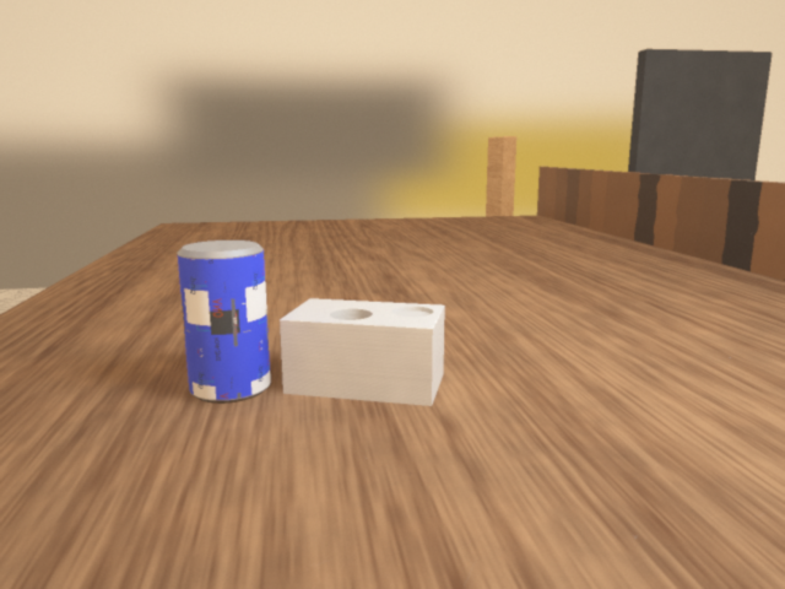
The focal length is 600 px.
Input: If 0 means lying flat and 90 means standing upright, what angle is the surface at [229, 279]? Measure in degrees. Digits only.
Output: 90
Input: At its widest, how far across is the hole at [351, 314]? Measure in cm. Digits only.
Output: 3.6
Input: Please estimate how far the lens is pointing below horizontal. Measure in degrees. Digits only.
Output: 14
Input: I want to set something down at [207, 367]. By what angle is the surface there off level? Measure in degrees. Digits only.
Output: 90
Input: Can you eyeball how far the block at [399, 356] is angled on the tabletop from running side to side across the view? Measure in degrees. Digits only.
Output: 12
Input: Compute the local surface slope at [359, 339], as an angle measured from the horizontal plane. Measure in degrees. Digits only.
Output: 90
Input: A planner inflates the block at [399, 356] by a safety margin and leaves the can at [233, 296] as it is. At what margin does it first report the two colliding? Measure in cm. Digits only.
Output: 1.4
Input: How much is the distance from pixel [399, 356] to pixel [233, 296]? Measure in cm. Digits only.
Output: 13.5
